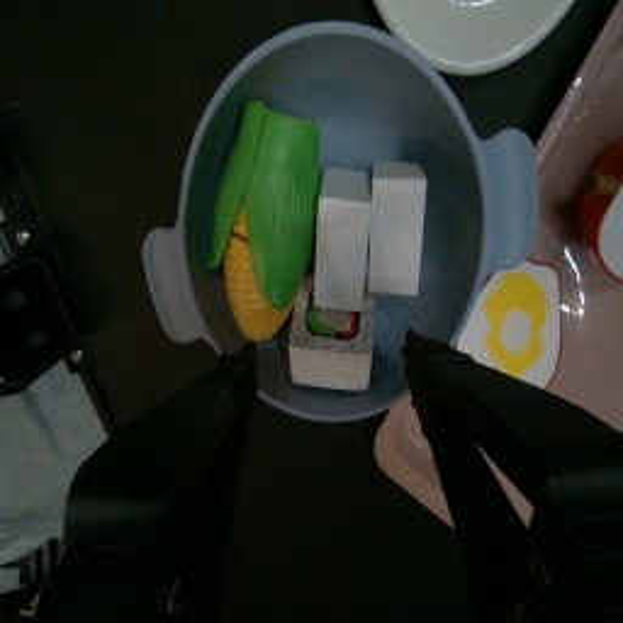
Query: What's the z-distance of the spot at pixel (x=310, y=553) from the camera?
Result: 269 millimetres.
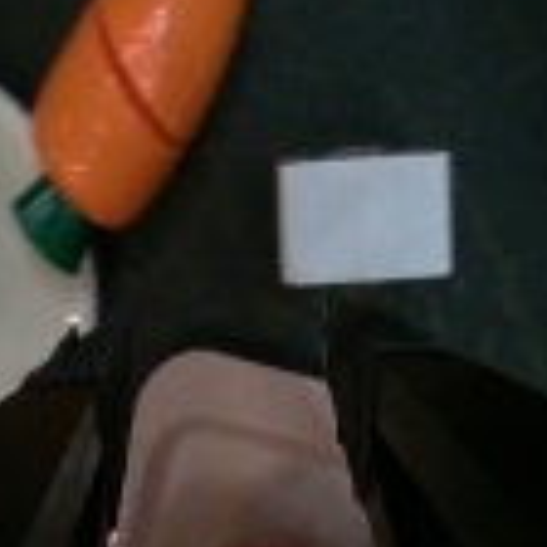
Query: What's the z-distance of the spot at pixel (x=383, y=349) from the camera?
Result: 119 millimetres.
